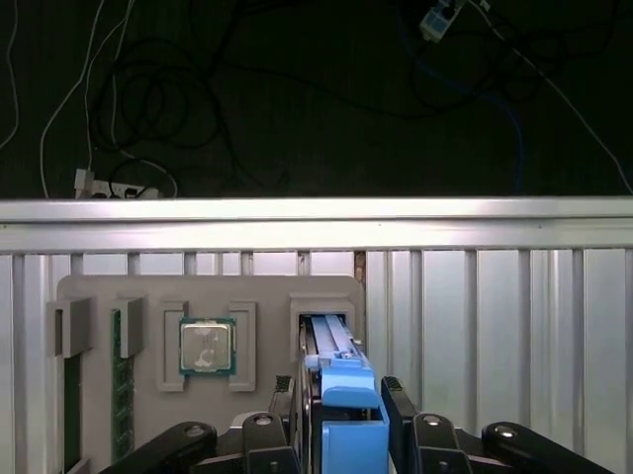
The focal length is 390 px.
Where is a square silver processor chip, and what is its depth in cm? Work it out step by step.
Position in the image: (205, 340)
Edges: (206, 320), (206, 371)
Span in the image = 371 - 320 = 51 px
True span: about 3.4 cm
Distance from the camera = focal length * true span / span in the image = 390 * 3.4 / 51 = 26.0 cm
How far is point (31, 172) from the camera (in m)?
1.10
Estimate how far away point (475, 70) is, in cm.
111.0
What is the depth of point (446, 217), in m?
0.28
